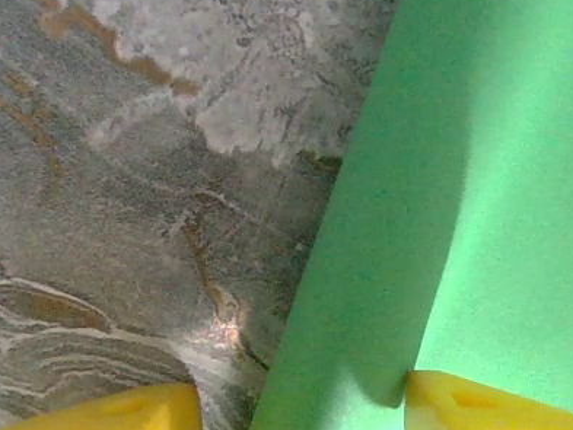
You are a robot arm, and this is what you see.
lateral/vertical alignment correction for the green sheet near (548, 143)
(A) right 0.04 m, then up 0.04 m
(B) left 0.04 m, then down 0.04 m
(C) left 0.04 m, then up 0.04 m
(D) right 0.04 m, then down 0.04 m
(A) right 0.04 m, then up 0.04 m
